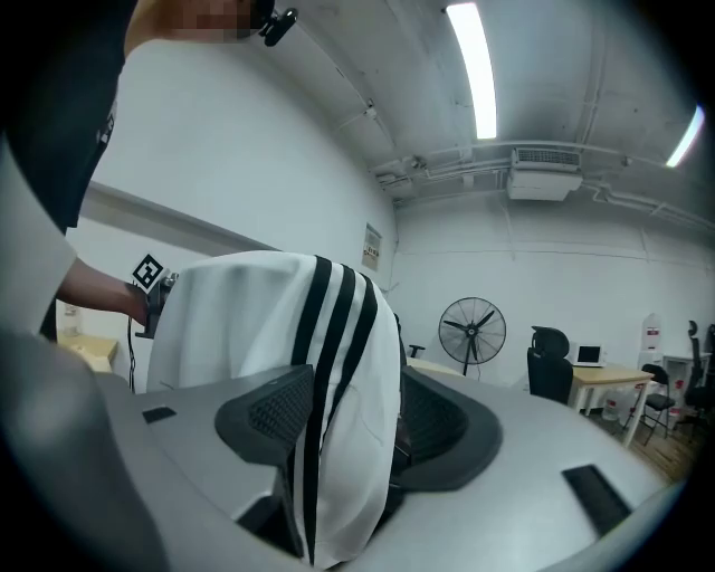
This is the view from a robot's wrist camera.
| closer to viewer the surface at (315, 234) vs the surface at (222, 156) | The surface at (222, 156) |
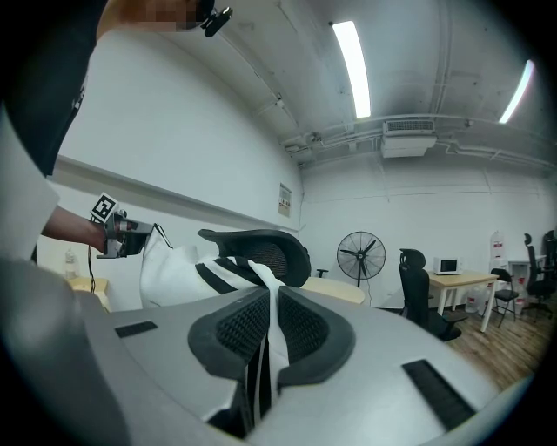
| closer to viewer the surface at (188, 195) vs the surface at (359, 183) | The surface at (188, 195) |
